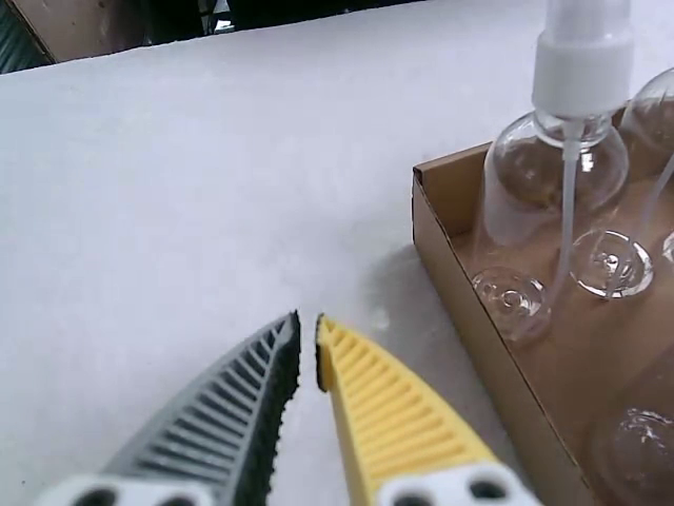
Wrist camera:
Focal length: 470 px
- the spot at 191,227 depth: 11 inches.
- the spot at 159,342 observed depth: 9 inches.
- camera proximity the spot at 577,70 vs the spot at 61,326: The spot at 577,70.
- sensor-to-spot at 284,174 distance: 11 inches.
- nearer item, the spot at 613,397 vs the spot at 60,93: The spot at 613,397.
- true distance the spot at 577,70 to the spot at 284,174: 8 inches.
